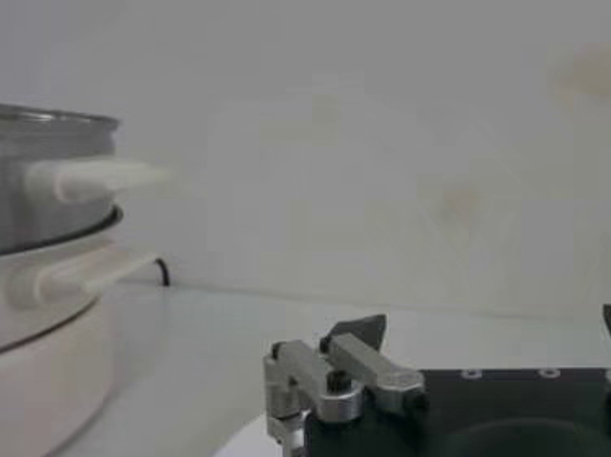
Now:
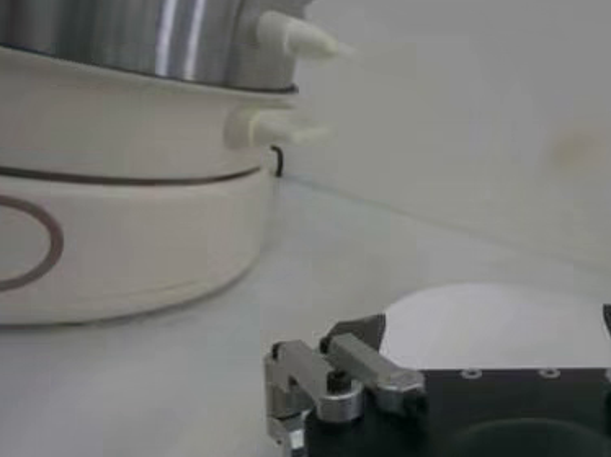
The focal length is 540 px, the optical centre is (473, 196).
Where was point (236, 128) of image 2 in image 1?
[20, 290]
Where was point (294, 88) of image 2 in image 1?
[114, 219]
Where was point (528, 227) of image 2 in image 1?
[432, 287]
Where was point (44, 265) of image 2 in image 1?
out of view
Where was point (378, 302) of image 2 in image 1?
[248, 418]
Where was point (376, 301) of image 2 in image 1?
[246, 416]
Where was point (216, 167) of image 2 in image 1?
[12, 332]
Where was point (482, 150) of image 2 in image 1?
[371, 220]
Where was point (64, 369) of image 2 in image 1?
out of view
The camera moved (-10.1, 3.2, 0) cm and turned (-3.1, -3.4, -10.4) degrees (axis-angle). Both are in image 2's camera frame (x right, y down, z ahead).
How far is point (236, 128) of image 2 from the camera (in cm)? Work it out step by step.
Same point in image 1: (20, 290)
Lens distortion: small
Corrected for the turn = (20, 290) rotated by (3.1, 3.4, 10.4) degrees = (67, 181)
Disparity in x = 67 - 236 = -169 px
Pixels from centre = 67 - 473 = -406 px
Depth = (focal length · move right - pixels from centre · move ahead) / disparity = (540 · (-10.1) - (-406) · 0) / (-169) = (-5454 - 0) / (-169) = -5454 / (-169) = 32.3 cm
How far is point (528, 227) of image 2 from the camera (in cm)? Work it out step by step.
Same point in image 1: (432, 287)
Lens distortion: small
Corrected for the turn = (432, 287) rotated by (3.1, 3.4, 10.4) degrees = (451, 251)
Disparity in x = 451 - 528 = -77 px
Pixels from centre = 451 - 473 = -22 px
Depth = (focal length · move right - pixels from centre · move ahead) / disparity = (540 · (-10.1) - (-22) · 0) / (-77) = (-5454 - 0) / (-77) = -5454 / (-77) = 70.8 cm
